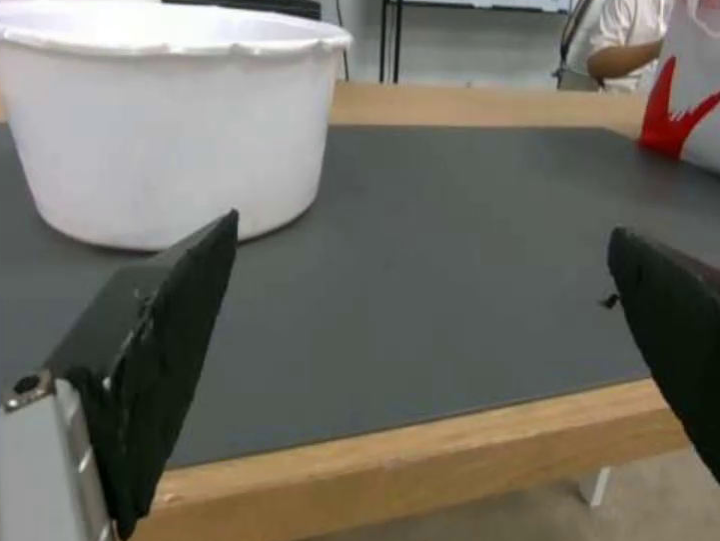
Q1. Compare the depth of pixel (215, 531) and pixel (684, 174); which is closer to the camera?
A1. pixel (215, 531)

Q2. From the camera's point of view, is pixel (158, 67) or pixel (499, 133) farther away?
A2. pixel (499, 133)

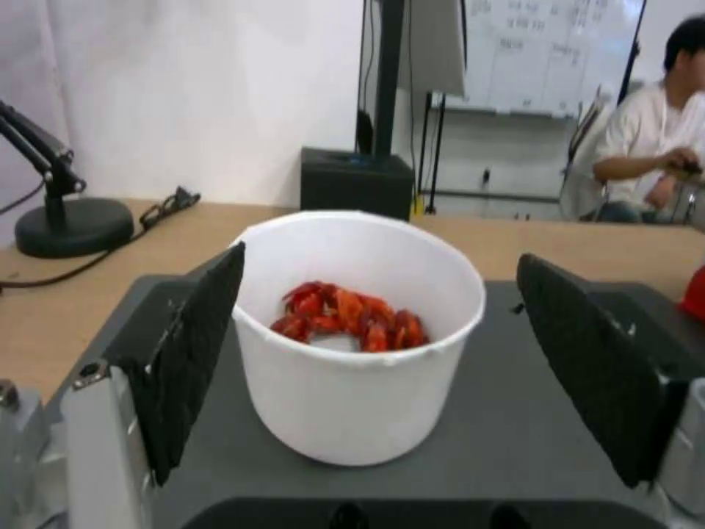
Q3. Compare the depth of pixel (225, 469) and pixel (636, 65); which is closer to the camera?
A3. pixel (225, 469)

Q4. From the camera's point of view, is pixel (537, 123) or pixel (512, 362) farther away?
A4. pixel (537, 123)

